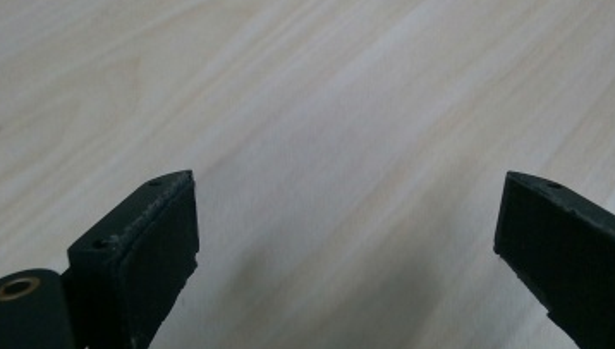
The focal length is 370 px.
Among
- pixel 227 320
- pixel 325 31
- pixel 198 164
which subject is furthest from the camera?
pixel 325 31

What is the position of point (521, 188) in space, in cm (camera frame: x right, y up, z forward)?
(5.0, -0.3, 8.7)

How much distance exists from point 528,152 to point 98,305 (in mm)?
141

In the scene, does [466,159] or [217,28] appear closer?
[466,159]

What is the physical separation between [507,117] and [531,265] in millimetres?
76

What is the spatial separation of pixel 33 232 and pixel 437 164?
14.5cm

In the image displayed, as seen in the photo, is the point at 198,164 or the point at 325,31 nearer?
the point at 198,164

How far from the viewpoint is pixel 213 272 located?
0.12 metres

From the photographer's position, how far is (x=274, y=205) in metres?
0.13

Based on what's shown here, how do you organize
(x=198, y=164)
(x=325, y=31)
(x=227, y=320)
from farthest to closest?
(x=325, y=31) → (x=198, y=164) → (x=227, y=320)

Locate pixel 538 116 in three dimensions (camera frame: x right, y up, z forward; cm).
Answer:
(9.0, 2.3, 14.2)

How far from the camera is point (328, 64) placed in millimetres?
154

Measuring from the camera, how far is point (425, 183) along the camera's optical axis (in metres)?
0.13

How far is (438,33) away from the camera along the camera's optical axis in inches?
6.25

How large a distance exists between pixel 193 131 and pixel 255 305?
0.225 feet

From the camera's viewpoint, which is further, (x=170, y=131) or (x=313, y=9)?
(x=313, y=9)

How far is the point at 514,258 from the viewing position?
0.09 meters

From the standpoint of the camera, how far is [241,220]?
130 millimetres

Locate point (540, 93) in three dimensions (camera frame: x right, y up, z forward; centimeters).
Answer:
(9.3, 3.2, 14.6)

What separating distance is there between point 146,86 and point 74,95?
0.03 meters

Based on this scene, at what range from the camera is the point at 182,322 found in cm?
11.8

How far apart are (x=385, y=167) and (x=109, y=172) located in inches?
4.01

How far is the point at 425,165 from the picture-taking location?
5.33 inches
